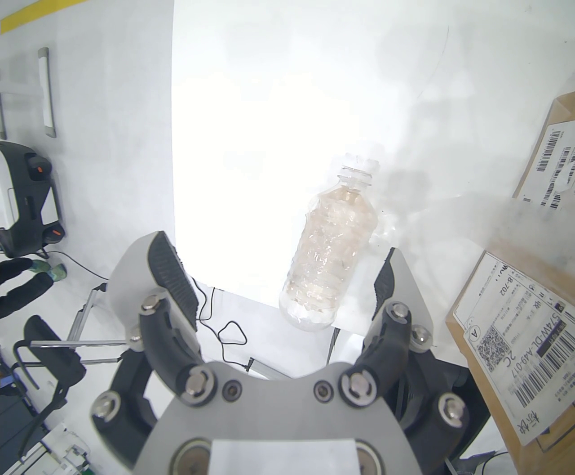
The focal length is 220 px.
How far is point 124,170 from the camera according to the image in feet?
3.611

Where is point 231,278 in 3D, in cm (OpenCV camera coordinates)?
(-7.2, 5.7, 31.8)

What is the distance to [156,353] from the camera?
0.071m

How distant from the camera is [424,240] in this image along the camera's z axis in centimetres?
22.2

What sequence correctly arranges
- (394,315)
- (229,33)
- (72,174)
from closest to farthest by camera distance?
(394,315)
(229,33)
(72,174)

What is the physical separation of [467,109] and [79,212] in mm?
1873

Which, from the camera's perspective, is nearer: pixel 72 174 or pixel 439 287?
pixel 439 287

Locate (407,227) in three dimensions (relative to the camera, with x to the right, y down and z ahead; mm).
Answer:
(134, -13, 223)

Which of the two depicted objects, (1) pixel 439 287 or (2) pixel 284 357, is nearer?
(1) pixel 439 287

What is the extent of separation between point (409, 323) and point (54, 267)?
235.9 centimetres

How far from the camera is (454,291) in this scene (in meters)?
0.228

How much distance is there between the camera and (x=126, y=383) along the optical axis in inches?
2.77

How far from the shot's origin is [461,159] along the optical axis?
0.189 metres

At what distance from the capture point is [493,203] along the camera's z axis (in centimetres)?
19.2

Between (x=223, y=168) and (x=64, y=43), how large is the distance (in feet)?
5.285

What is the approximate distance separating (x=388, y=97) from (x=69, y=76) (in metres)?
1.677

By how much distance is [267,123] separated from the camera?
0.760 ft

